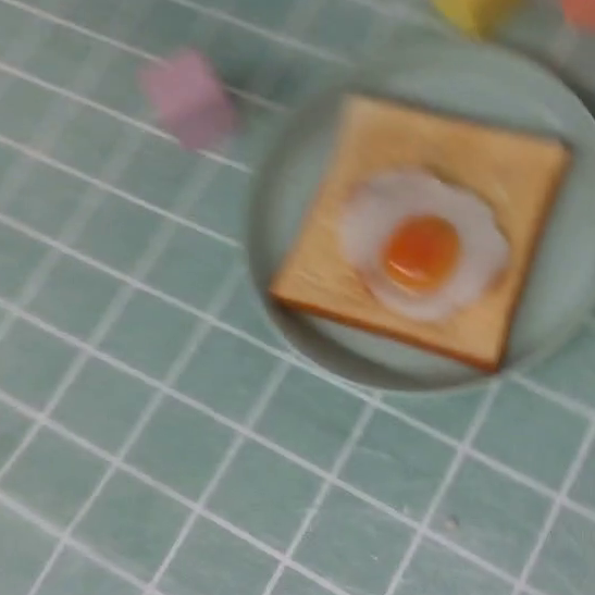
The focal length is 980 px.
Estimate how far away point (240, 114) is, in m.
0.539
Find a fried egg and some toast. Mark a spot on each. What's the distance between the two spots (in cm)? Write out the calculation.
Fried egg: at (422, 240), depth ≈ 46.1 cm
Toast: at (509, 164), depth ≈ 47.7 cm
Gap across the image ≈ 5.6 cm
Depth gap = 47.7 - 46.1 = 1.6 cm
Total distance = √(gap across the image² + depth gap²) = √(5.6² + 1.6²) = 5.8 cm
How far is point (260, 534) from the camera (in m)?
0.445
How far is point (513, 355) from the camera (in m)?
0.453
